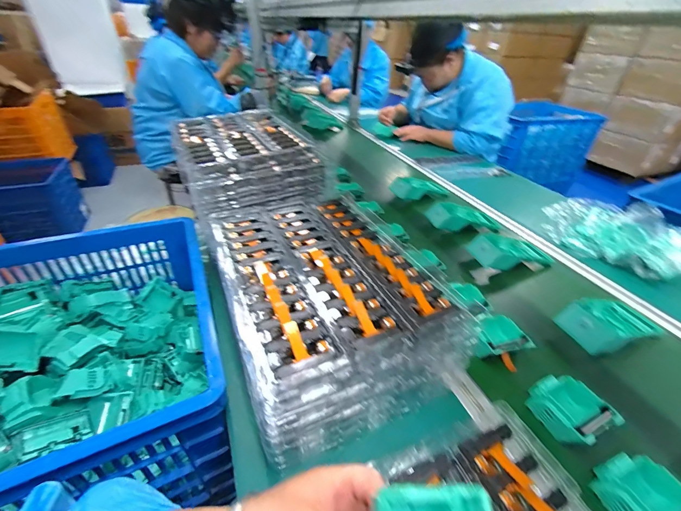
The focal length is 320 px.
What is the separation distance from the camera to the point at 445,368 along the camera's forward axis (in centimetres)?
40.7

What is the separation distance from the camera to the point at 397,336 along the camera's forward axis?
0.35m

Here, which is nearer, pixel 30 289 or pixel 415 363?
pixel 415 363

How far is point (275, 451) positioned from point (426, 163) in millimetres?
1099

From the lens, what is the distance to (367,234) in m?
0.53

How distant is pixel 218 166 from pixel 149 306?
0.37 meters

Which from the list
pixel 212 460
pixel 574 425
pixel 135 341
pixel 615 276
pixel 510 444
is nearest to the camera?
pixel 510 444

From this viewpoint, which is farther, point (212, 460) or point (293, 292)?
point (212, 460)

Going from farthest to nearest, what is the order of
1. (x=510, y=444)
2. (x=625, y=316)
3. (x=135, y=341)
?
(x=135, y=341)
(x=625, y=316)
(x=510, y=444)

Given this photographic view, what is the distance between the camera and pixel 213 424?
444 millimetres

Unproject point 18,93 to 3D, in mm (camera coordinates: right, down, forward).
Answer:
(-1828, -918, 1794)

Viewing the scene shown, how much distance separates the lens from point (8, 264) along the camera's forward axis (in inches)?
24.23

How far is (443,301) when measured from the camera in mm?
402

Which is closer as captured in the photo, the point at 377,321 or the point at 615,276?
the point at 377,321

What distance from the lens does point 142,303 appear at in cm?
70.8

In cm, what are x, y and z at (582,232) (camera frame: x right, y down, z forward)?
(60.8, -5.8, 79.1)

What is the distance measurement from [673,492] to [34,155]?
9.907ft

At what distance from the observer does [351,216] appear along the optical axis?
0.59 metres

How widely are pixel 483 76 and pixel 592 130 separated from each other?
140.8 centimetres

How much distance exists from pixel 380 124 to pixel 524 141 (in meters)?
1.04

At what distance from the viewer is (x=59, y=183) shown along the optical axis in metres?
1.84

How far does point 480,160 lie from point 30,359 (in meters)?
1.43

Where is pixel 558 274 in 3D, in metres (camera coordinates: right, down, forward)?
(0.484, 0.043, 0.701)
